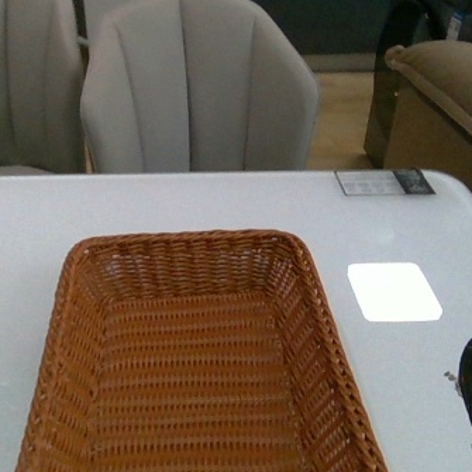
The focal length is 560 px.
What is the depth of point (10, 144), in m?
1.460
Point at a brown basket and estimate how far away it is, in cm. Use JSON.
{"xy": [199, 427], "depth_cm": 46.1}
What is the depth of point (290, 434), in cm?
45.5
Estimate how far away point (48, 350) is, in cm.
45.6
